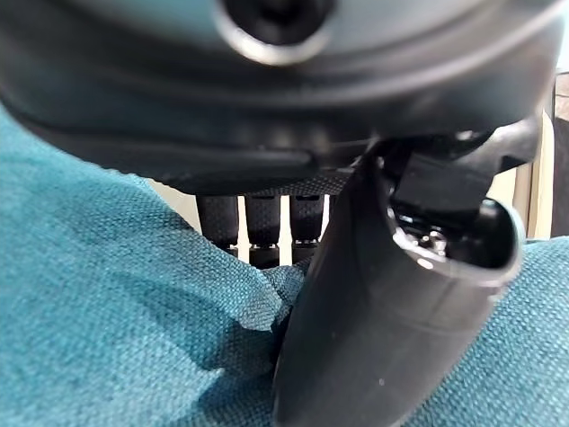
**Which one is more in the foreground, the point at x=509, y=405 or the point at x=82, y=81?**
The point at x=82, y=81

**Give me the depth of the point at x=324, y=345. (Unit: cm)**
About 7.3 centimetres

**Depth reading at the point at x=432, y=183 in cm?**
About 6.2 centimetres

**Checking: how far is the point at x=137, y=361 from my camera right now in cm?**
About 7.7 centimetres

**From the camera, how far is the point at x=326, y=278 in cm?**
About 7.4 centimetres

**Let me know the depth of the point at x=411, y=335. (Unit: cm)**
About 6.1 centimetres

